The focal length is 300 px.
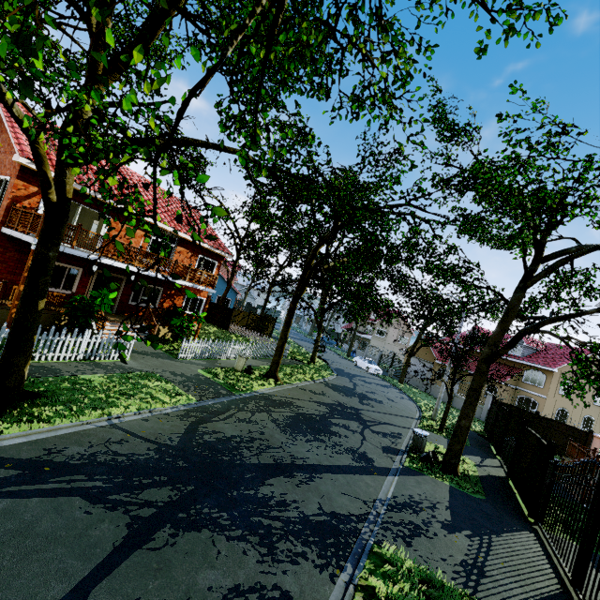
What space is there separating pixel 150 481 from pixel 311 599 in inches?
150

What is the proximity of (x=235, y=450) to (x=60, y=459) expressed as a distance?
410 cm

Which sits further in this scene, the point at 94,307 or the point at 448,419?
the point at 448,419

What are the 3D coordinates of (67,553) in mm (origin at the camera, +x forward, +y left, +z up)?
(4387, 3393, -3708)

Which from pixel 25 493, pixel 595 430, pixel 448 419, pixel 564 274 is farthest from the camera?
pixel 595 430

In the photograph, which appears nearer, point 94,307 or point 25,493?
point 25,493

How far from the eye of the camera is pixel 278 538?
5930mm

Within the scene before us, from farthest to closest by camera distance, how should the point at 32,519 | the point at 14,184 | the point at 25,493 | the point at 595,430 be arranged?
the point at 595,430 → the point at 14,184 → the point at 25,493 → the point at 32,519

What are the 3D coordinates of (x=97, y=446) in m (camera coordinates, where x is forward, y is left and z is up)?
(6.95, 4.70, -3.40)

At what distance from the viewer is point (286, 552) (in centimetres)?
565

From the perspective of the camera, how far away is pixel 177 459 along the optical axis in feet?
24.3

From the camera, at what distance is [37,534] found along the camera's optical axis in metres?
4.52

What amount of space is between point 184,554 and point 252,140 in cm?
656

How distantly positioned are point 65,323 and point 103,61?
1482 centimetres

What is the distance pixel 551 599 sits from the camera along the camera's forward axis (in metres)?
6.46

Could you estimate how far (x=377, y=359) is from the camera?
41969 mm

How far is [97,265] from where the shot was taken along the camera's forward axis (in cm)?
1579

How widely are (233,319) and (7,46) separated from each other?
29.0 m

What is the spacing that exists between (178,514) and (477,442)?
18.1 meters

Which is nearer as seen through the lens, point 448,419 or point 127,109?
point 127,109

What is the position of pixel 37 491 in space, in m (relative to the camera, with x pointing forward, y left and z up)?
(5.26, 4.61, -3.36)

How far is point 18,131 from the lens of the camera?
13008 millimetres

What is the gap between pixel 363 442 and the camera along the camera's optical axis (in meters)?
12.5
